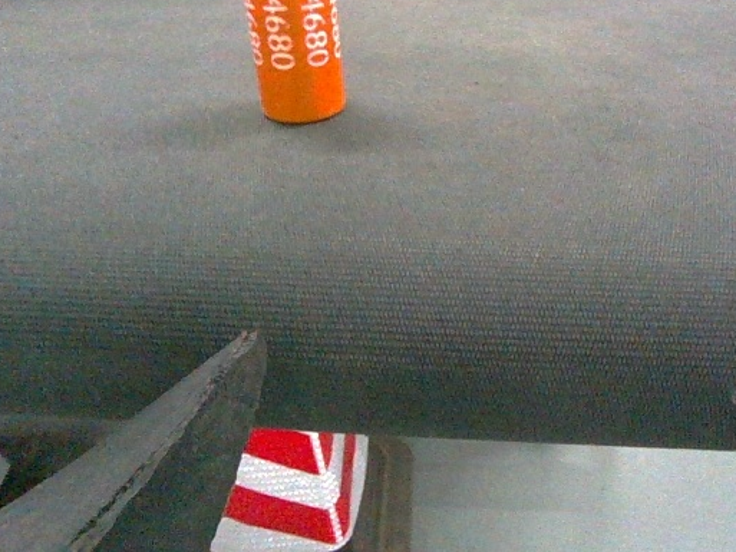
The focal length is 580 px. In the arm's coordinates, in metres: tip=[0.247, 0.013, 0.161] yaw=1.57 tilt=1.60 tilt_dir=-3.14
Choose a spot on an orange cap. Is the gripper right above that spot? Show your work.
Orange cap: pixel (291, 33)
Spot straight below the gripper: (471, 514)
Offset right in the picture ~ -0.081 m
Offset up in the picture ~ 0.215 m
Picture right, in the arm's axes = (cos(yaw), sin(yaw)) = (cos(1.57), sin(1.57)) = (0.001, 1.000)
Picture up, in the arm's axes = (-sin(yaw), cos(yaw)) = (-1.000, 0.001)
Move = offset right * picture right + offset up * picture up = -0.081 * (0.001, 1.000) + 0.215 * (-1.000, 0.001) = (-0.215, -0.081) m
Goal = tip + move = (0.247, 0.013) + (-0.215, -0.081) = (0.032, -0.068) m
Length of the move = sqrt((-0.215)**2 + (-0.081)**2) = 0.230 m
Lined up (within 0.02 m)? 0.230 >= 0.02, so no
